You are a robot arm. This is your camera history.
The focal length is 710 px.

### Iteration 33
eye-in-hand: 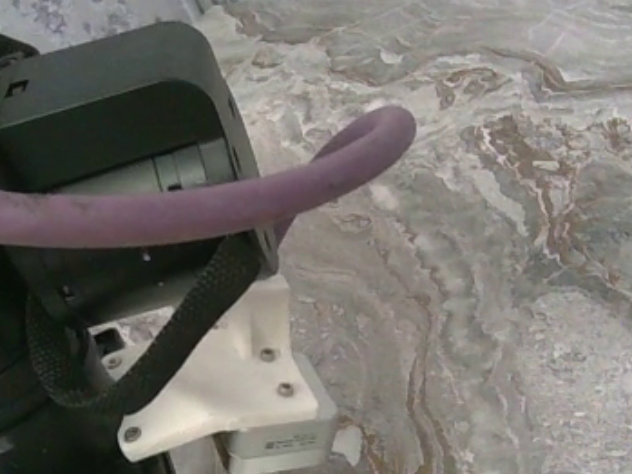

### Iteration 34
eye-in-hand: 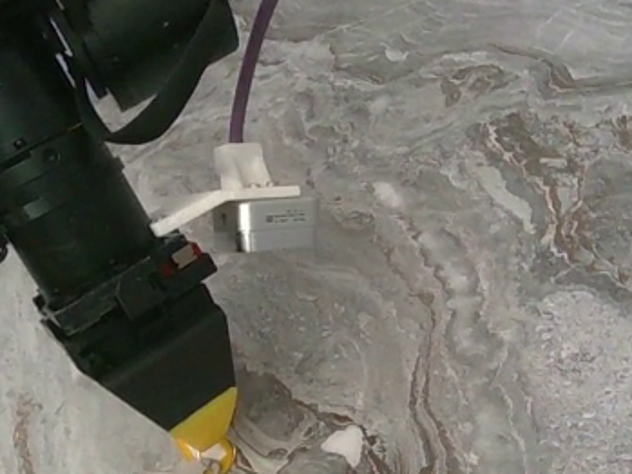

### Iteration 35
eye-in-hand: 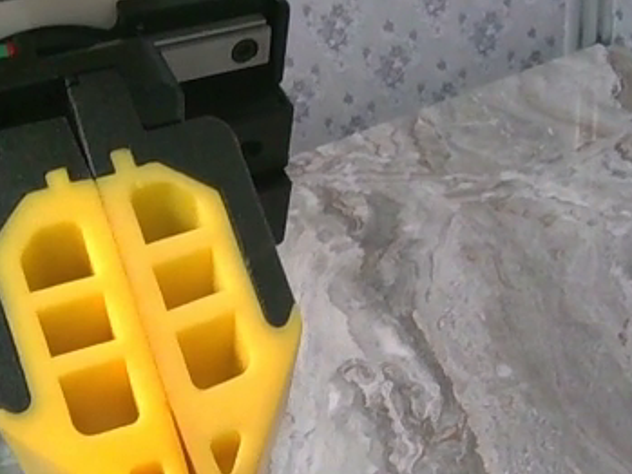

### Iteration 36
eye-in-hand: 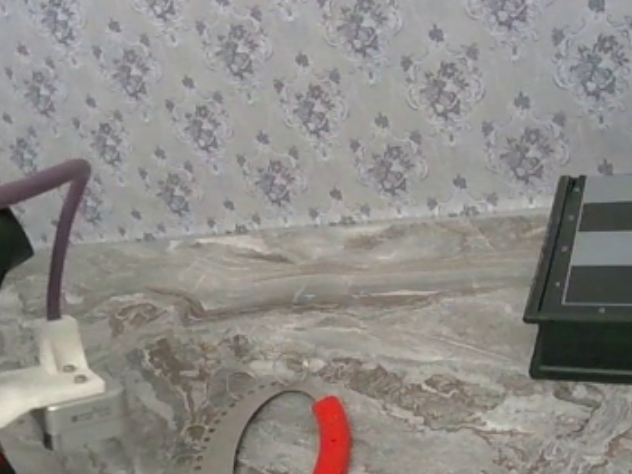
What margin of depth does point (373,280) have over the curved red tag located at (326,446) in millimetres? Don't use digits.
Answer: one hundred fifty-nine millimetres
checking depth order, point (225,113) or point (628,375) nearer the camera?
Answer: point (628,375)
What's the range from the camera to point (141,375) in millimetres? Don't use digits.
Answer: five hundred fourteen millimetres
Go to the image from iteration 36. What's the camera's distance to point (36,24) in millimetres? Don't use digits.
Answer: six hundred eighty-six millimetres
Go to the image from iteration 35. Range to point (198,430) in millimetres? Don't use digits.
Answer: one hundred six millimetres
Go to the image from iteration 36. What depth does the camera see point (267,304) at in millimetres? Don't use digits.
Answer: five hundred sixty-two millimetres
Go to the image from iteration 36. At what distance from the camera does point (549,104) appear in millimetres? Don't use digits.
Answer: five hundred eighty-three millimetres
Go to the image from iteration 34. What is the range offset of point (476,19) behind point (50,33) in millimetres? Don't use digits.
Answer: three hundred eleven millimetres
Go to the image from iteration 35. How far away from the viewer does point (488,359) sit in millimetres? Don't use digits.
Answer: four hundred ninety-one millimetres
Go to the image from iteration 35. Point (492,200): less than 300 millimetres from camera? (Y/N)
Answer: N
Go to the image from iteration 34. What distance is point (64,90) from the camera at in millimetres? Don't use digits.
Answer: two hundred sixty-six millimetres
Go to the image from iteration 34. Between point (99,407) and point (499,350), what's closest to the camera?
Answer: point (499,350)
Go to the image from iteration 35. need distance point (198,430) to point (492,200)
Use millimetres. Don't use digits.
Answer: five hundred fifty-six millimetres
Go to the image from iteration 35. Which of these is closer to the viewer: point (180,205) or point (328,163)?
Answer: point (180,205)
